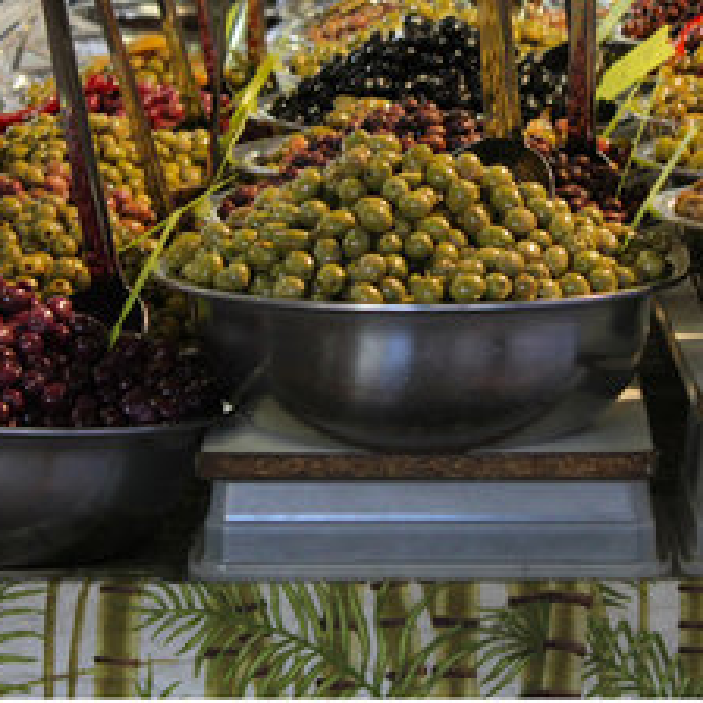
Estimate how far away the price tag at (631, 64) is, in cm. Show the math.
Opposite edges: (596, 99), (671, 35)
Actual size ≈ 9.8 cm
Apparent size = √((671 - 596)² + (99 - 35)²) = 99 px
Focal length ≈ 1920 px
Distance = focal length × actual size / apparent size = 1920 × 9.8 / 99 = 190.1 cm
